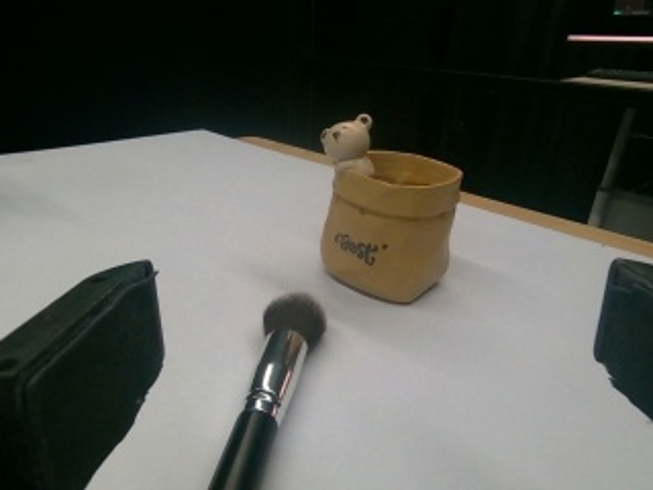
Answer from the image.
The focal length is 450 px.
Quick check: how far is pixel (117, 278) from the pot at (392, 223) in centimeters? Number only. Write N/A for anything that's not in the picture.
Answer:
18.9
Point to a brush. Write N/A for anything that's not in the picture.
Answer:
(272, 393)
